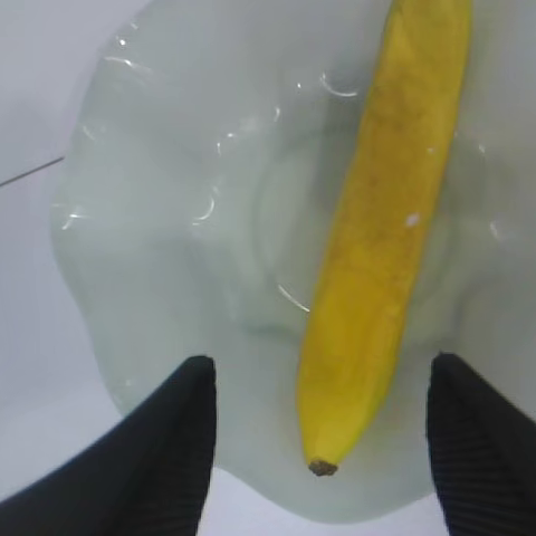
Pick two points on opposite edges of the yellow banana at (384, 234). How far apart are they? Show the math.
True size: about 3.4 cm
Endpoints: (333, 222), (424, 245)
Size in the image = sqrt((424 - 333)^2 + (245 - 222)^2) = 94 px
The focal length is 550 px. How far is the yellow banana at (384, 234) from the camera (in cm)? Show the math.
Distance from the camera = focal length * true size / size in the image = 550 * 3.4 / 94 = 19.9 cm
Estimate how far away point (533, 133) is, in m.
0.231
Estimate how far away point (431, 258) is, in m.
0.232
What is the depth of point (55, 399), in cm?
24.2
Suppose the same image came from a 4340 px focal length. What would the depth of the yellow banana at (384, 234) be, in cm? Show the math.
Distance from the camera = focal length * true size / size in the image = 4340 * 3.4 / 94 = 157.0 cm
